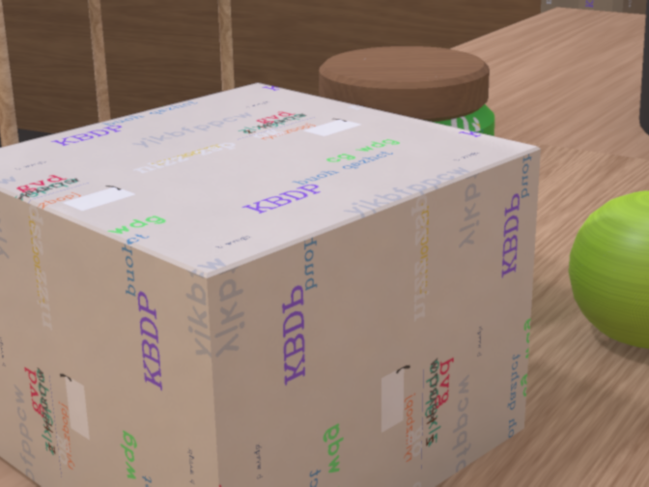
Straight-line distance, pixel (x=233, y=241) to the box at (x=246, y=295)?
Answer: Somewhere around 1.5 centimeters.
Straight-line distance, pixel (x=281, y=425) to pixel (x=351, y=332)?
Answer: Somewhere around 3.0 centimeters.
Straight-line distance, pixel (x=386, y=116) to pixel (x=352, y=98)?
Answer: Somewhere around 3.3 centimeters.
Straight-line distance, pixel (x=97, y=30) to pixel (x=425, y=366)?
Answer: Somewhere around 32.4 centimeters.
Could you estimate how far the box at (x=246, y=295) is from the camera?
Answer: Estimated at 25.8 centimeters.
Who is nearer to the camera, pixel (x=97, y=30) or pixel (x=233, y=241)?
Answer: The closer one is pixel (x=233, y=241).
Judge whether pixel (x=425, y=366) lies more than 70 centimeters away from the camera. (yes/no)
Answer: no
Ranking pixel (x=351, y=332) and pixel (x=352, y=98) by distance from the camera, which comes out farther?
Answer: Pixel (x=352, y=98) is further.
